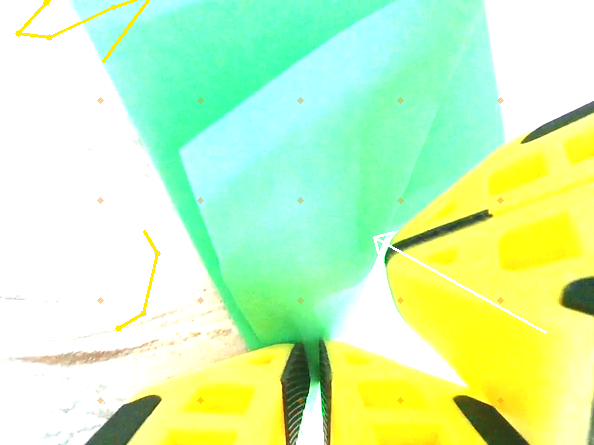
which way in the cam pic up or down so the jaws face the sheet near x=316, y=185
It's up.
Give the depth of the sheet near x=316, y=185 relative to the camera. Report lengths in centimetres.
Estimated at 8.3 cm.
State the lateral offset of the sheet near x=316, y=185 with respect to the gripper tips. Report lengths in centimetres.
Maybe 0.2 cm right.
